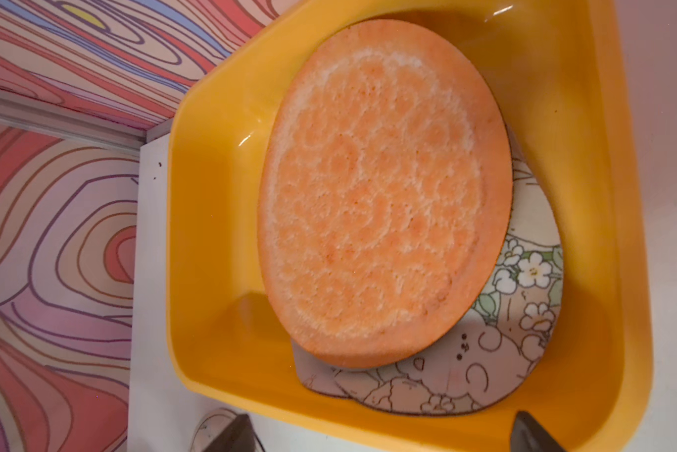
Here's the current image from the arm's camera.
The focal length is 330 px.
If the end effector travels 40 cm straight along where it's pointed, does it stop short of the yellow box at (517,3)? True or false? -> False
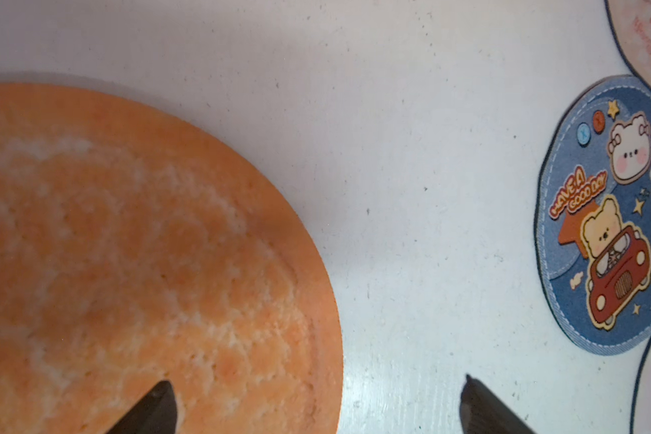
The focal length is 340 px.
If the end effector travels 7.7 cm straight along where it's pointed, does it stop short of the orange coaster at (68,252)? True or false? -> False
